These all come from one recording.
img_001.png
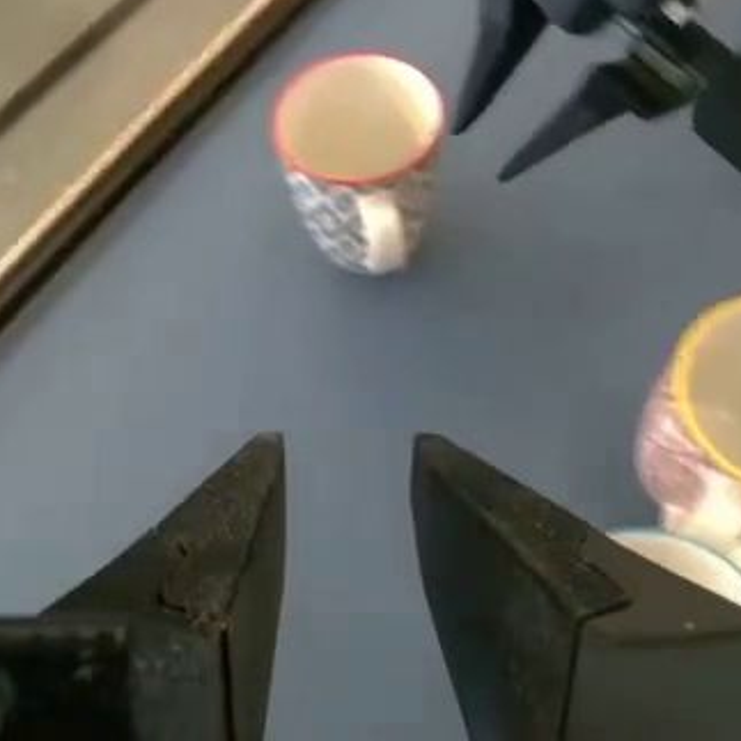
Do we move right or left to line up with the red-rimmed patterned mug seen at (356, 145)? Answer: right
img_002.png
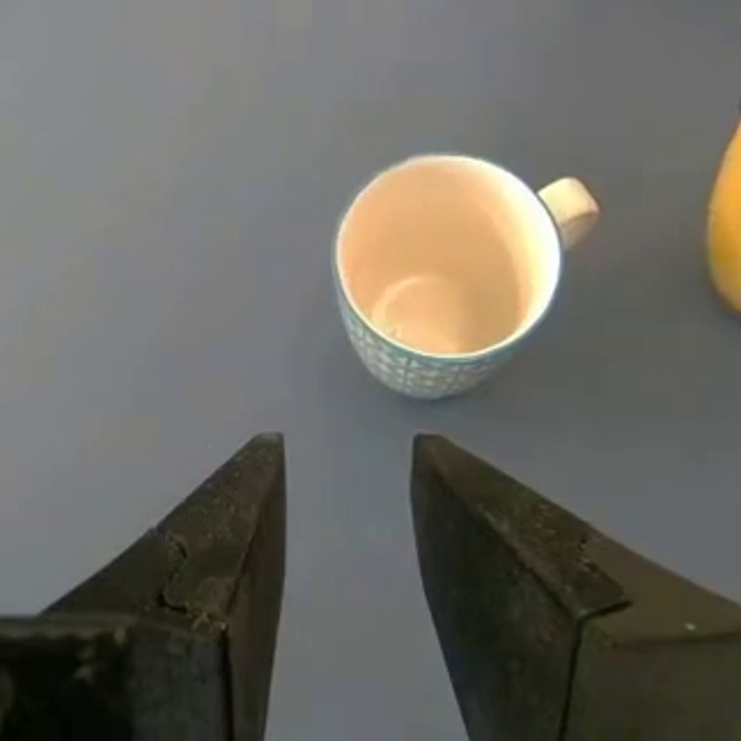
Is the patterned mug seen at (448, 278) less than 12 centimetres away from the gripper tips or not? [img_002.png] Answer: no
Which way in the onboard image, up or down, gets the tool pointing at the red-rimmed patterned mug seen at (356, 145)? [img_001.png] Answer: up
